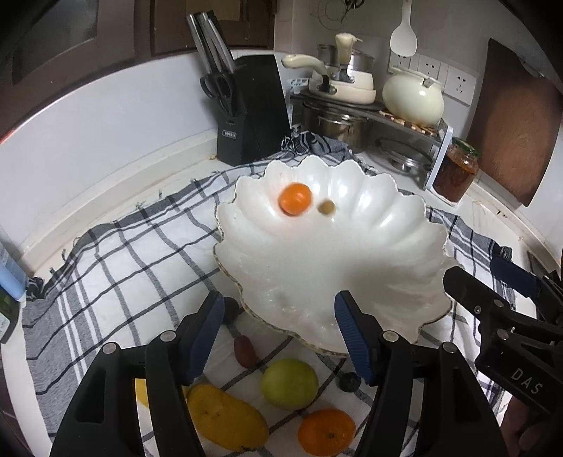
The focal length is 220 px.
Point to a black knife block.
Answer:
(252, 113)

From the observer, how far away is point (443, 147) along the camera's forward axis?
0.319 metres

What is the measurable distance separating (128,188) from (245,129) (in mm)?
255

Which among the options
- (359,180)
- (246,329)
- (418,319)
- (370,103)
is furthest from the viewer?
(370,103)

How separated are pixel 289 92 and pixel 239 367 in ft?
1.851

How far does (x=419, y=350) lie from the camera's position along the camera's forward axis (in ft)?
0.213

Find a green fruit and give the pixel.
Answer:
(289, 384)

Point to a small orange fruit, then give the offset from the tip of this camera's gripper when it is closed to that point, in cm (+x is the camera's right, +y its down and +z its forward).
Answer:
(295, 199), offset (2.2, -8.7, 15.4)

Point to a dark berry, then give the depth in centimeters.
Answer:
(348, 381), 16.0 centimeters

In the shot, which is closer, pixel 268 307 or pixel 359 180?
pixel 268 307

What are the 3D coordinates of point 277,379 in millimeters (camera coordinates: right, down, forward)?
(-1, 108, 141)

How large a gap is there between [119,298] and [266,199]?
0.790 feet

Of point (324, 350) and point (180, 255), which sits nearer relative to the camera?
point (324, 350)

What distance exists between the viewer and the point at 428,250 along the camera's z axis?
9.33 inches

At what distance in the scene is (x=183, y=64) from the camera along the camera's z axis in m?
0.283

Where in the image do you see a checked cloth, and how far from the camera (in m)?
[116, 267], 0.242 m

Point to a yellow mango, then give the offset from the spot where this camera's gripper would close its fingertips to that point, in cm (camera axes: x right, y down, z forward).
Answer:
[225,418], offset (-4.0, 10.2, -1.2)

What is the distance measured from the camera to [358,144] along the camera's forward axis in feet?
1.591

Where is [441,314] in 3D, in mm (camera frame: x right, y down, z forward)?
(146, 68, 146)

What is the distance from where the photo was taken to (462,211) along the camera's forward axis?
38.3 centimetres

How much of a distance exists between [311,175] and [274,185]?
0.062 m

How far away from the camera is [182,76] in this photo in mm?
301

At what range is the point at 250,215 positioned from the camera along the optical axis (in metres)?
0.269
